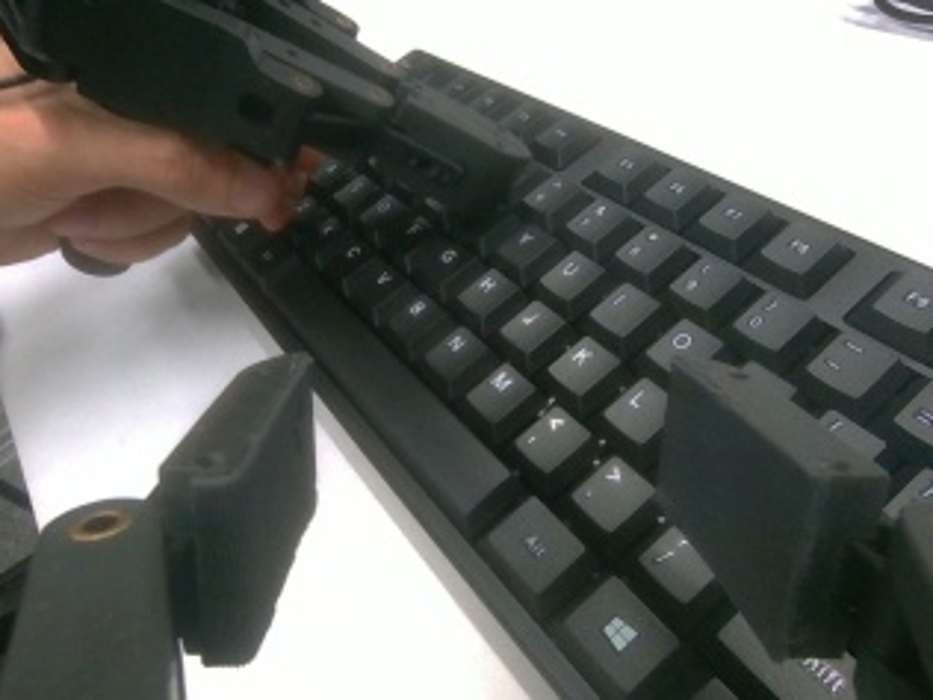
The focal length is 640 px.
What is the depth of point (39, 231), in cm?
20.4
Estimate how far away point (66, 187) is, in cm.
18.1
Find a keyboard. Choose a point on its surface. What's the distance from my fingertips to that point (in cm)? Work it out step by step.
Where the fingertips would meet: pixel (480, 392), depth ≈ 11.2 cm
Keyboard: pixel (494, 332), depth ≈ 17.4 cm
Ahead = object depth − fingertip depth = 17.4 − 11.2 = 6.2 cm
Right of the fingertips ≈ 0.9 cm
Down from the fingertips ≈ -1.3 cm
Distance = √(ahead² + right² + down²) = √(6.2² + 0.9² + (-1.3)²) = 6.4 cm
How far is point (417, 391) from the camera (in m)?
0.171
